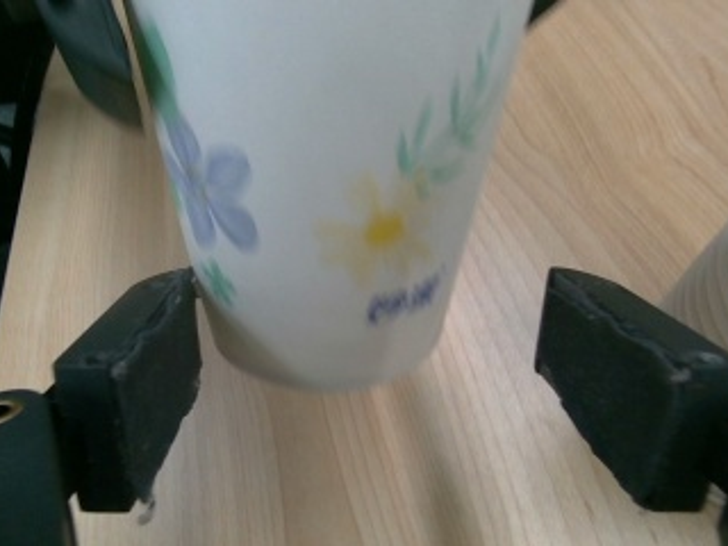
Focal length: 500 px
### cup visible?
Yes

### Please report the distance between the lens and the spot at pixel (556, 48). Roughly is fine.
About 27 cm

